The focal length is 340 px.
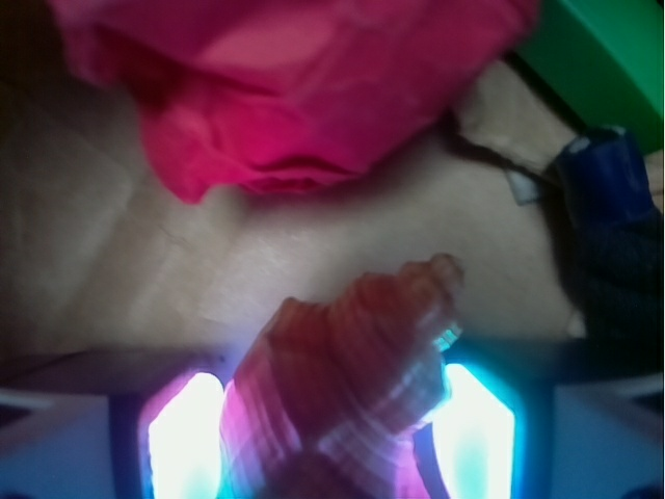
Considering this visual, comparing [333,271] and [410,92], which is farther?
[333,271]

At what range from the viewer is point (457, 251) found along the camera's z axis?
66mm

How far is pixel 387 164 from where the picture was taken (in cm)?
6.7

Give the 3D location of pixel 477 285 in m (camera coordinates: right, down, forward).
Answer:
(0.031, 0.006, 0.065)

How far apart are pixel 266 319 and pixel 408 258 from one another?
3.0 centimetres

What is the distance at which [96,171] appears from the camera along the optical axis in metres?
0.06

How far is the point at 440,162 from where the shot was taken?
6.7 cm

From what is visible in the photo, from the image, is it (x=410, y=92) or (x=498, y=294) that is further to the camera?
(x=498, y=294)

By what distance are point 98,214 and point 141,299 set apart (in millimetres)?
18

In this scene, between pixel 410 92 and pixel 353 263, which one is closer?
pixel 410 92

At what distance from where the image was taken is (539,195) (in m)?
0.07

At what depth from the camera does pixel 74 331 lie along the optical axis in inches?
2.53

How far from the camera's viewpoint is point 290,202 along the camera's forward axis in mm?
67

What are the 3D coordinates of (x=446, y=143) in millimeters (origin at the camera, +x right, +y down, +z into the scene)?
(26, -22, 67)

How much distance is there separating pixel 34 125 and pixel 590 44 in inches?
3.70

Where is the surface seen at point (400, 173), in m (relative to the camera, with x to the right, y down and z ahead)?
(0.017, -0.016, 0.067)

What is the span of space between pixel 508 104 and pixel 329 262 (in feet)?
0.15

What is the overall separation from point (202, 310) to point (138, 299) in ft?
0.04

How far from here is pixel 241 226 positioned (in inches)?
2.64

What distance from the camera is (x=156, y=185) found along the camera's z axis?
0.215 ft

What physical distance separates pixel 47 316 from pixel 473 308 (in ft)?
0.27
